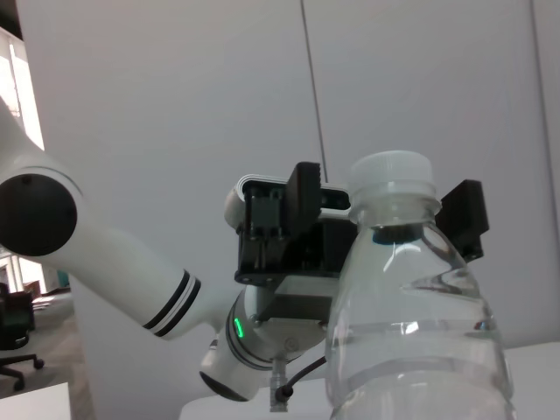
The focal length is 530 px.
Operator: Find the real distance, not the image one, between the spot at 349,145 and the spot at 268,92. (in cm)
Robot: Roughly 14.7cm
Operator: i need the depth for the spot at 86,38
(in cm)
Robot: Roughly 77.5cm
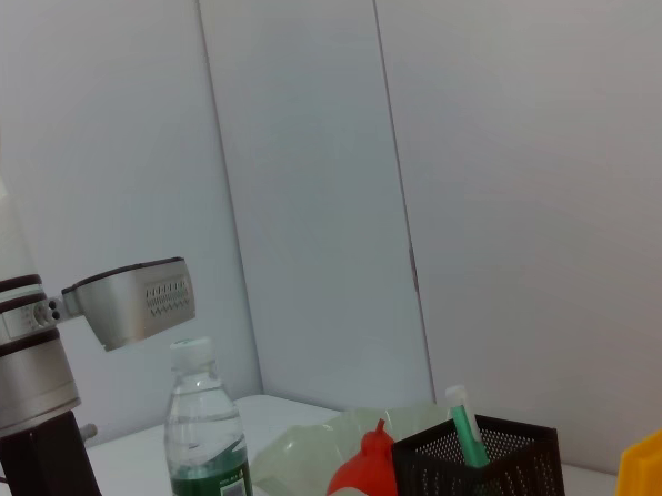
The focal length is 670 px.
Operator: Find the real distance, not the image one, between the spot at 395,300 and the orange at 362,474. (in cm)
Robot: Roughly 27.7cm
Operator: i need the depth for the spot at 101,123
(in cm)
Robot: Roughly 94.2cm
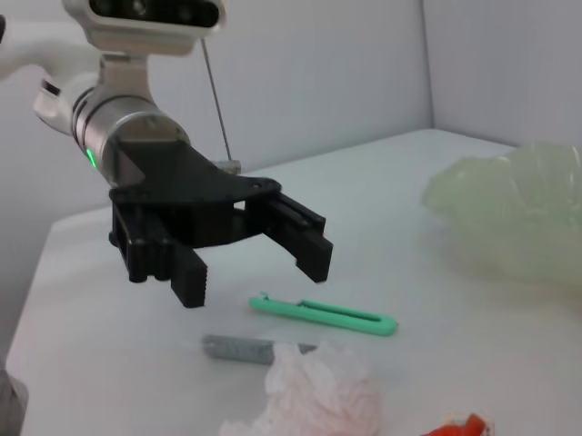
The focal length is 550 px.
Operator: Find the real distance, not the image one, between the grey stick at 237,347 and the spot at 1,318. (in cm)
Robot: Roughly 59.1cm
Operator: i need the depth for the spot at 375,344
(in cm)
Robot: Roughly 36.2cm
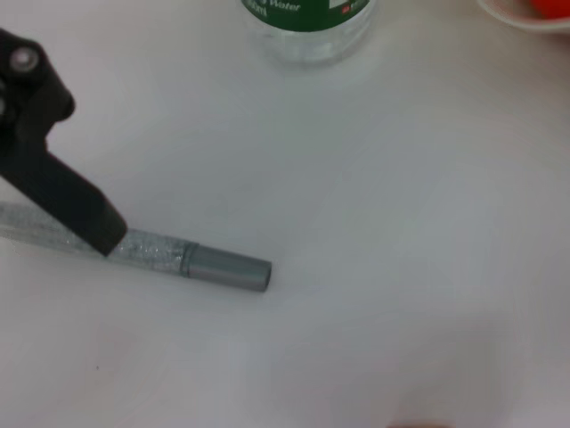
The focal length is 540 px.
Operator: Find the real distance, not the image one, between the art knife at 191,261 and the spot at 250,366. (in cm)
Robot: Roughly 4.6cm
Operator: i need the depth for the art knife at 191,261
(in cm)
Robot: Roughly 20.2cm
